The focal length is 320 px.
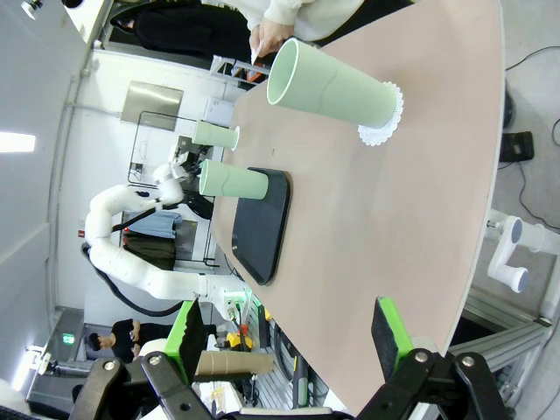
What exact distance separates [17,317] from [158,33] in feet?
11.186

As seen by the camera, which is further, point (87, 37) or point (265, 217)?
point (87, 37)

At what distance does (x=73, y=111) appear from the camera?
11.924 feet

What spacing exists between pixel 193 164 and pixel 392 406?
4.383 feet

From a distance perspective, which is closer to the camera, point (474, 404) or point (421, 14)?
point (474, 404)

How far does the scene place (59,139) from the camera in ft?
11.120

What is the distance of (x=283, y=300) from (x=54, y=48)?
11.988 ft

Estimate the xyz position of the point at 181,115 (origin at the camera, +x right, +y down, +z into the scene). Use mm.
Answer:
(-1417, -1486, 4212)

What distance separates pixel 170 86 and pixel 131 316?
345.5cm

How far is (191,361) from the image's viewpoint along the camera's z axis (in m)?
0.120

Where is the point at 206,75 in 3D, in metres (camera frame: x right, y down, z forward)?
(-1.098, -2.116, 4.236)

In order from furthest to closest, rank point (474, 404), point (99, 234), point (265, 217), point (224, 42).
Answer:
1. point (224, 42)
2. point (99, 234)
3. point (265, 217)
4. point (474, 404)

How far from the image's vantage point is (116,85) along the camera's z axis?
380.8 centimetres

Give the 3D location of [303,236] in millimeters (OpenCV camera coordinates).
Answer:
(41, 30, 589)

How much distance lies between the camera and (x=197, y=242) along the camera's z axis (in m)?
4.752

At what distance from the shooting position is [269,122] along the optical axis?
849 millimetres

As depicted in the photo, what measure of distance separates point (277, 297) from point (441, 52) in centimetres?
53.5

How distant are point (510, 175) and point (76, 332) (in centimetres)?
567.4

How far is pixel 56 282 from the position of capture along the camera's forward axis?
395.7cm

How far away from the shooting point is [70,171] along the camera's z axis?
378.7cm

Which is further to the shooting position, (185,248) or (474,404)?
(185,248)

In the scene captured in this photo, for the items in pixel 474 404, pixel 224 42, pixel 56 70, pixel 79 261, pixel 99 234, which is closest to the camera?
pixel 474 404

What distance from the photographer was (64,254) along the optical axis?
394.4cm
